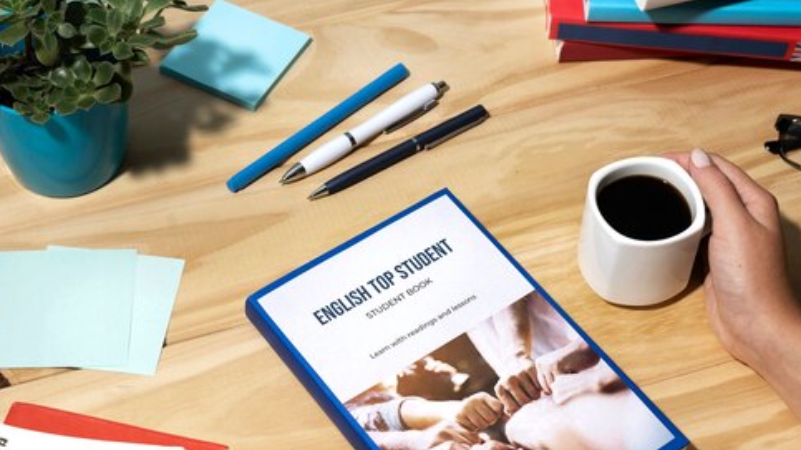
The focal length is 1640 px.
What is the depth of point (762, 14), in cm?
111.6
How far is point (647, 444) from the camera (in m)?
0.982
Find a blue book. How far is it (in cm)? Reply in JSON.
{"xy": [458, 319], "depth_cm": 103.1}
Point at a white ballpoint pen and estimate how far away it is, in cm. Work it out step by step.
Location: (368, 130)
Edges: (281, 181), (446, 85)
Size in the image = √((446 - 281)² + (181 - 85)²) = 191 px
Real size ≈ 13.1 cm
Depth = focal length · real size / size in the image = 1640 · 13.1 / 191 = 112.5 cm
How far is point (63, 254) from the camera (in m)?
1.078
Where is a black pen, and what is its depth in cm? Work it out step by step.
Location: (403, 151)
Edges: (309, 196), (486, 112)
Size in the image = √((486 - 309)² + (196 - 112)²) = 196 px
Real size ≈ 13.4 cm
Depth = focal length · real size / size in the image = 1640 · 13.4 / 196 = 112.1 cm
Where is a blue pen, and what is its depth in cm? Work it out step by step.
Location: (317, 127)
Edges: (229, 188), (405, 67)
Size in the image = √((405 - 229)² + (188 - 67)²) = 214 px
Real size ≈ 14.7 cm
Depth = focal length · real size / size in the image = 1640 · 14.7 / 214 = 112.7 cm
